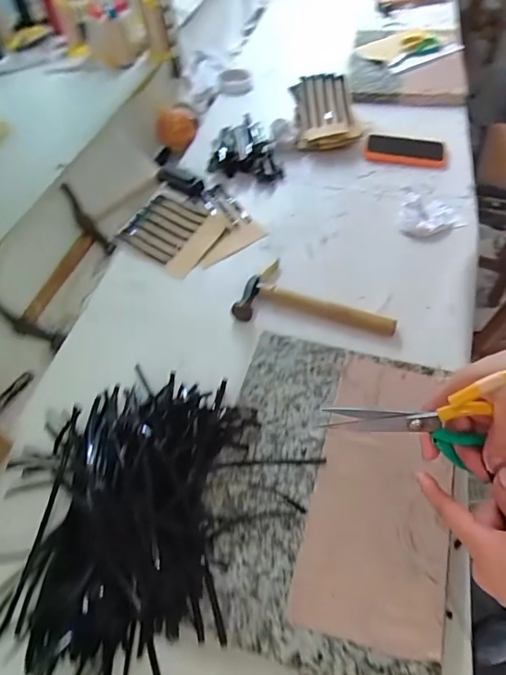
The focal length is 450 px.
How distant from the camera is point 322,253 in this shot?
2.575ft

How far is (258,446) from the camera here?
0.562 metres

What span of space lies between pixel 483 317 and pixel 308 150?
957 mm

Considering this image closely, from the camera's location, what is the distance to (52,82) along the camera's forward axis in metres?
1.139

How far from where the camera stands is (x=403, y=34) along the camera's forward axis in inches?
51.06

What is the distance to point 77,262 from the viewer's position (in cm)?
82.5

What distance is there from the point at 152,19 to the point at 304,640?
1306 millimetres

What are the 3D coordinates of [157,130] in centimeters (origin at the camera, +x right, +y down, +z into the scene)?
(-21.8, -47.2, 102.1)

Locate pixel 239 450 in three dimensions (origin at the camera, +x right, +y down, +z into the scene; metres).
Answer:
(-0.017, 0.140, 0.555)

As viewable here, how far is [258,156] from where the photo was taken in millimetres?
930

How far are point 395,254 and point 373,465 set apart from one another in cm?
40.1

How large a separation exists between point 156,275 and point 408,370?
1.427 feet

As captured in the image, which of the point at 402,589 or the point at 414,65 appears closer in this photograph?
the point at 402,589

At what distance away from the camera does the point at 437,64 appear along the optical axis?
115.3 centimetres

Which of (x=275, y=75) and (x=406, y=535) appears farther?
(x=275, y=75)

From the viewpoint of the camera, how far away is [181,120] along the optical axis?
3.465 feet

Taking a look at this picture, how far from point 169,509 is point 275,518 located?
0.396ft

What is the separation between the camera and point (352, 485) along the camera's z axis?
530 mm

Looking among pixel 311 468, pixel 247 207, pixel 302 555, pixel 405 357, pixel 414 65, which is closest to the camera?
pixel 302 555

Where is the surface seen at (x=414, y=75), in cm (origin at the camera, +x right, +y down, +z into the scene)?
(40.7, -66.4, 113.2)

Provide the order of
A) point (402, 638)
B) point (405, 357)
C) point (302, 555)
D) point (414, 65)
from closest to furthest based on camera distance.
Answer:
1. point (402, 638)
2. point (302, 555)
3. point (405, 357)
4. point (414, 65)

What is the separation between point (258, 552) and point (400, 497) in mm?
175

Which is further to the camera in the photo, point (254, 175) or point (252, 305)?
point (254, 175)
